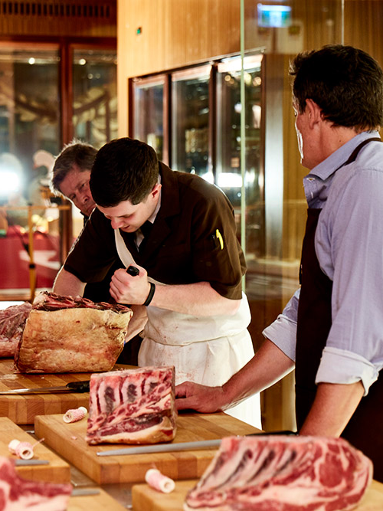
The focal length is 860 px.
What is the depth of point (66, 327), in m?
2.797
